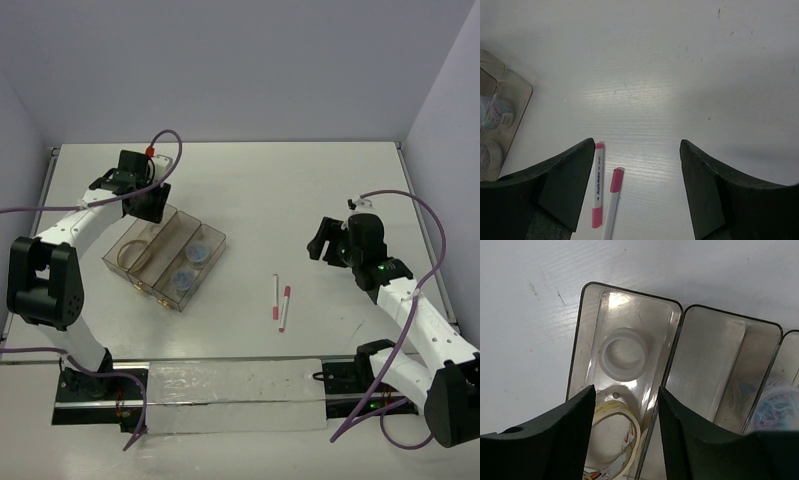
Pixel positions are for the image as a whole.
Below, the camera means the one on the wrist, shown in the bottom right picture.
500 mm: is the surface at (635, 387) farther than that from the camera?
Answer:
No.
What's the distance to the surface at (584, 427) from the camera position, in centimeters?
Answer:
I'd say 11.5 cm.
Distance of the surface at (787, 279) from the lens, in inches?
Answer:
Somewhere near 8.2 in.
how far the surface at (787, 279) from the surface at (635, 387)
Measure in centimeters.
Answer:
I'd say 18.4 cm.
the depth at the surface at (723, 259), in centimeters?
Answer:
The camera is 20.5 cm from the surface at (723, 259).
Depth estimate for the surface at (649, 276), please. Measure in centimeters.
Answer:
About 21.1 cm from the camera.
